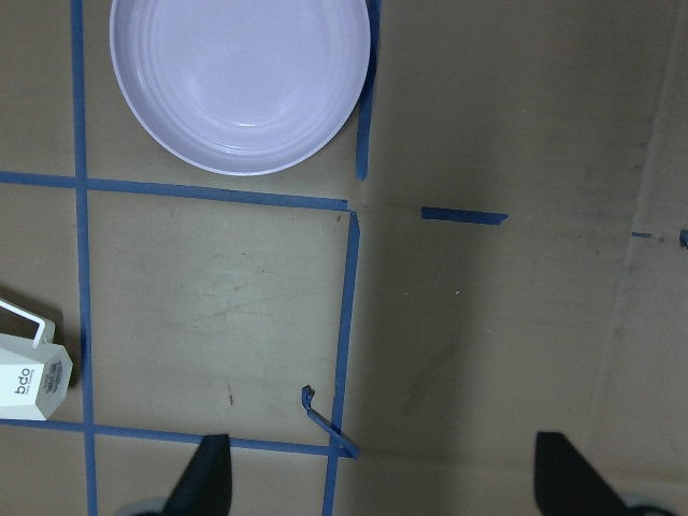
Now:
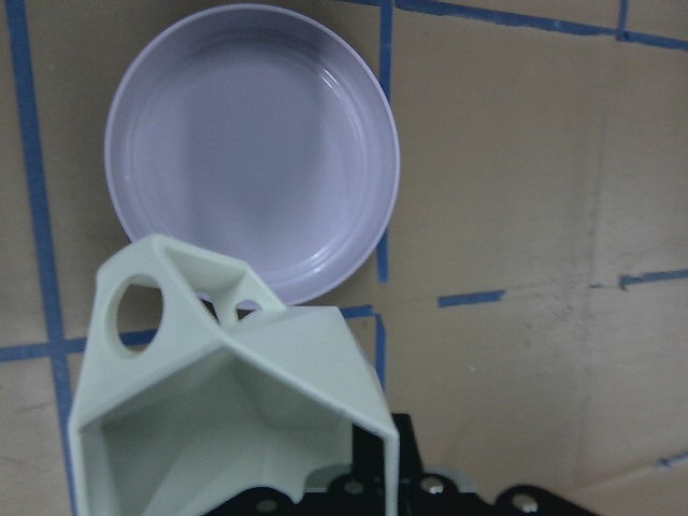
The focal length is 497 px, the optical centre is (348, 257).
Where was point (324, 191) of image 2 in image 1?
[303, 78]
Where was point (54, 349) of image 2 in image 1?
[78, 184]
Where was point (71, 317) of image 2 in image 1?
[92, 160]
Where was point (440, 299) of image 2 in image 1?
[425, 209]
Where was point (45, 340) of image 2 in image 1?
[73, 175]
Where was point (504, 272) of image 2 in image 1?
[509, 194]
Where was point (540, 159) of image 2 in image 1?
[566, 68]
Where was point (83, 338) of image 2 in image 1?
[99, 179]
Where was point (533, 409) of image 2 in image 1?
[539, 361]
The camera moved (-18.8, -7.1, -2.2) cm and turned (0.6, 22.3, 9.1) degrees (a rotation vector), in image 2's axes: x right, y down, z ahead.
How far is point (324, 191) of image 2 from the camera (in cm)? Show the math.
Match in image 1: (303, 78)
Lens distortion: small
Without the rotation = (303, 78) rotated by (-0.6, -22.3, -9.1) degrees = (58, 88)
Parallax in x = 58 − 324 = -266 px
Pixels from centre = 58 − 348 = -290 px
Depth = (focal length × move right − pixels from centre × move ahead) ÷ parallax = (497 × (-18.8) − (-290) × (-2.2)) ÷ (-266) = (-9343.6 − 638) ÷ (-266) = -9981.6 ÷ (-266) = 37.5 cm
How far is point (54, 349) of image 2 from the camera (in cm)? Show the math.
Match in image 1: (78, 184)
Lens distortion: small
Without the rotation = (78, 184) rotated by (-0.6, -22.3, -9.1) degrees = (-273, 242)
Parallax in x = -273 − 54 = -327 px
Pixels from centre = -273 − 348 = -621 px
Depth = (focal length × move right − pixels from centre × move ahead) ÷ parallax = (497 × (-18.8) − (-621) × (-2.2)) ÷ (-327) = (-9343.6 − 1366.2) ÷ (-327) = -10709.8 ÷ (-327) = 32.8 cm
